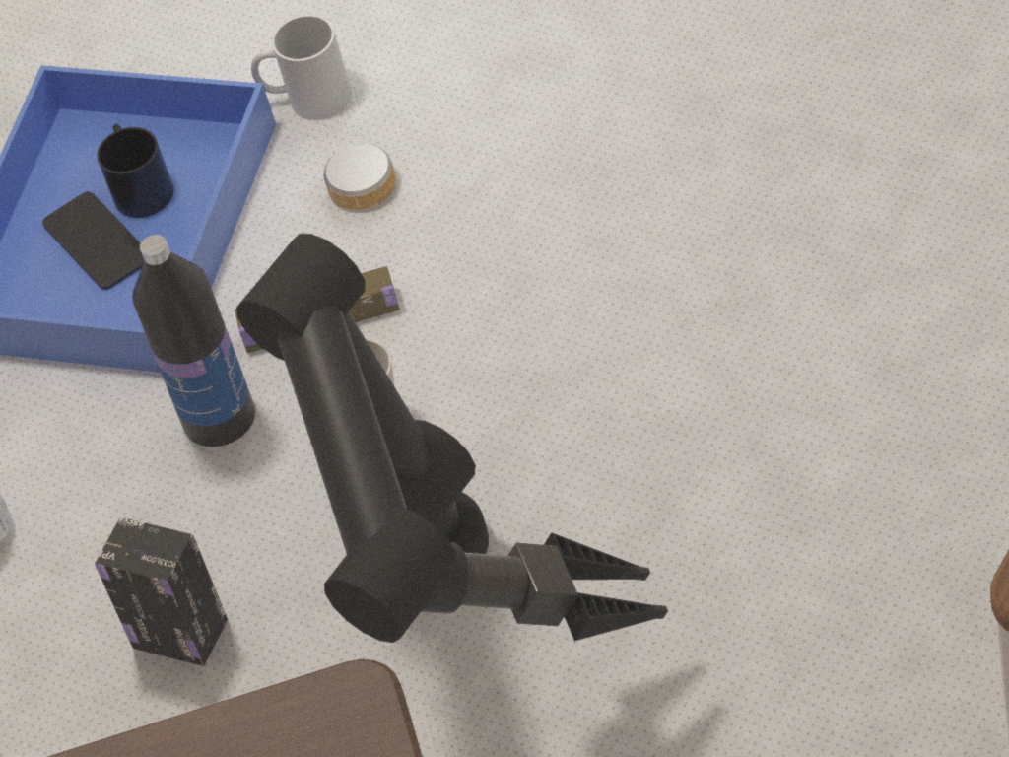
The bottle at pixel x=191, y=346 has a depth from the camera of three hundred eighty-one centimetres.
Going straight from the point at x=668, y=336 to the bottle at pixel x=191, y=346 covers fifty-six centimetres.
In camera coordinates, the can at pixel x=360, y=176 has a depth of four hundred thirteen centimetres.
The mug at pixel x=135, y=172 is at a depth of four hundred thirteen centimetres.
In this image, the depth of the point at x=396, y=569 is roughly three hundred thirty-six centimetres.
